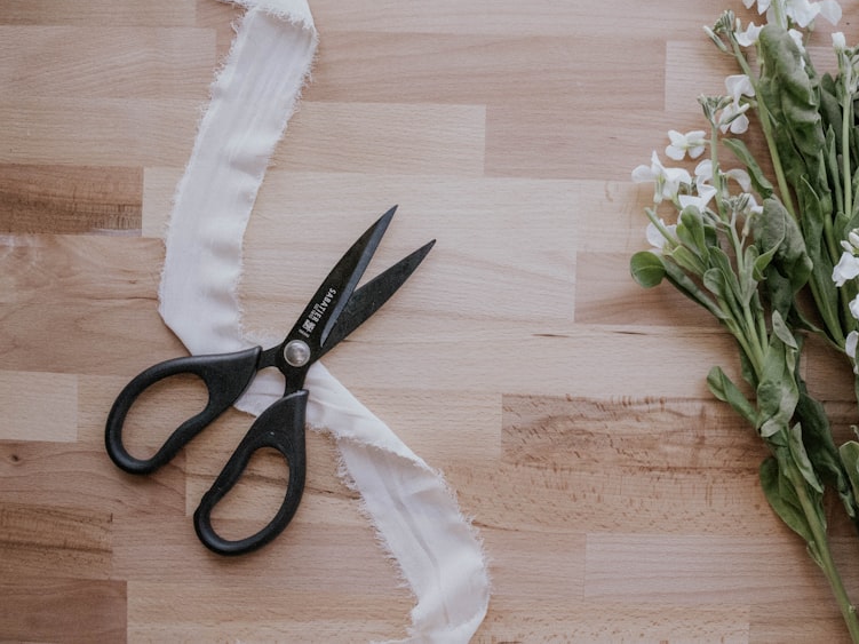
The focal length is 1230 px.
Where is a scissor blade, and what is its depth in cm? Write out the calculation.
Pixel: (340, 285)
Opposite edges: (304, 339), (394, 206)
Apparent size = √((394 − 304)² + (339 − 206)²) = 161 px
Physical size ≈ 7.7 cm
Distance from the camera = focal length × physical size ÷ apparent size = 1230 × 7.7 ÷ 161 = 58.8 cm
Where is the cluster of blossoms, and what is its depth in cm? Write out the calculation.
Pixel: (698, 179)
Opposite edges: (654, 247), (739, 76)
Apparent size = √((739 − 654)² + (247 − 76)²) = 191 px
Physical size ≈ 9.1 cm
Distance from the camera = focal length × physical size ÷ apparent size = 1230 × 9.1 ÷ 191 = 58.6 cm
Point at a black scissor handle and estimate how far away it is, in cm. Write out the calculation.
Pixel: (257, 437)
Opposite edges: (217, 553), (305, 390)
Apparent size = √((305 − 217)² + (553 − 390)²) = 185 px
Physical size ≈ 8.9 cm
Distance from the camera = focal length × physical size ÷ apparent size = 1230 × 8.9 ÷ 185 = 59.2 cm
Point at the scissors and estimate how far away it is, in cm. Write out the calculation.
Pixel: (283, 412)
Opposite edges: (145, 474), (396, 209)
Apparent size = √((396 − 145)² + (474 − 209)²) = 365 px
Physical size ≈ 17.6 cm
Distance from the camera = focal length × physical size ÷ apparent size = 1230 × 17.6 ÷ 365 = 59.3 cm
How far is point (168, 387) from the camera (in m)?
0.60
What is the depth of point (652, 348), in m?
0.60
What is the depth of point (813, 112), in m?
0.57
